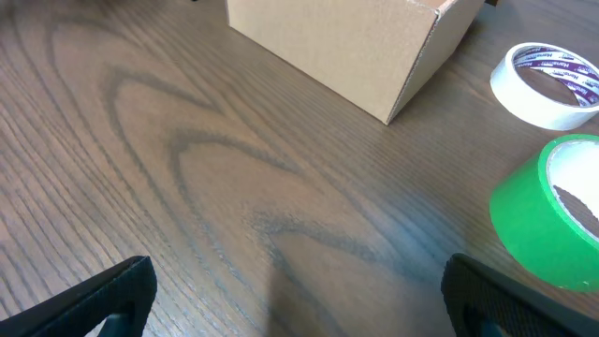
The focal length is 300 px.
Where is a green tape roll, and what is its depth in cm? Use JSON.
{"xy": [549, 241], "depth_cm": 17.4}
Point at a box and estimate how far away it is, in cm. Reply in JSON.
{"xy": [371, 46], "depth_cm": 21.5}
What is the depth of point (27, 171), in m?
0.212
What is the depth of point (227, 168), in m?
0.224
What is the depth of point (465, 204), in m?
0.221
